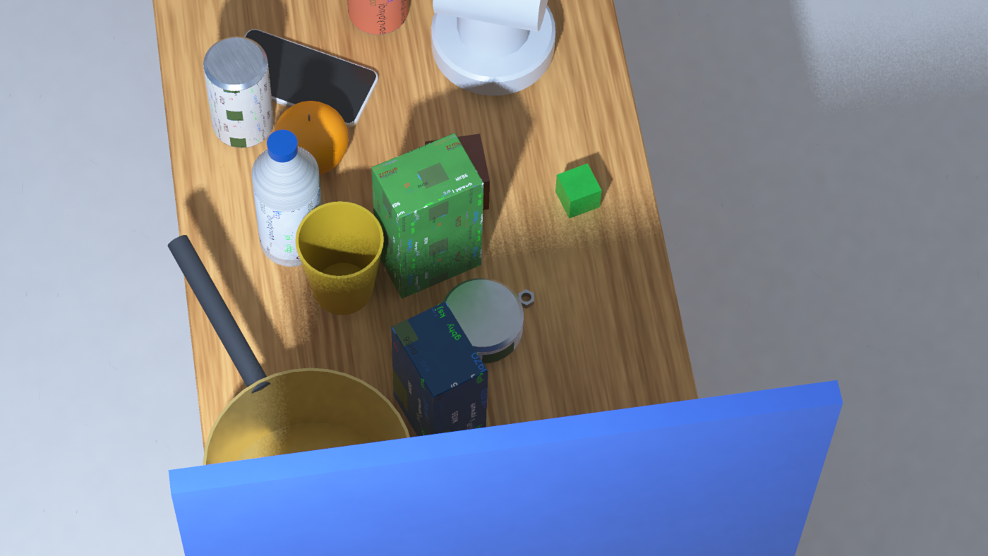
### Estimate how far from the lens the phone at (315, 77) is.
Its depth is about 2.81 m.

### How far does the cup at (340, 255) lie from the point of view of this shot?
2.70 m.

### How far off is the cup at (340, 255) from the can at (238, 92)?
0.20 m

